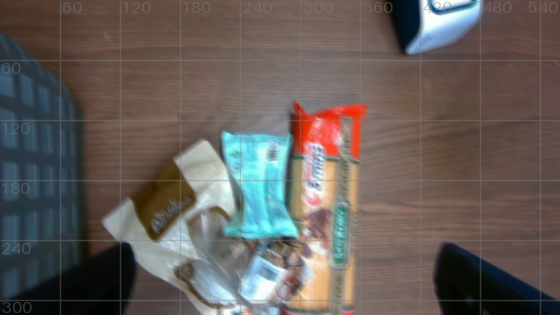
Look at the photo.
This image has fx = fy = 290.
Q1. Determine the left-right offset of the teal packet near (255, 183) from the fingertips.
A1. left: 3 cm

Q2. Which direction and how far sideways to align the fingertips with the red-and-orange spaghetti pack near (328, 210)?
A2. right: 6 cm

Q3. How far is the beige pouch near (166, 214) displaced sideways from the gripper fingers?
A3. left: 13 cm

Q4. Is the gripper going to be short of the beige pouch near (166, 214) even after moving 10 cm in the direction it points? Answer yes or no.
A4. yes

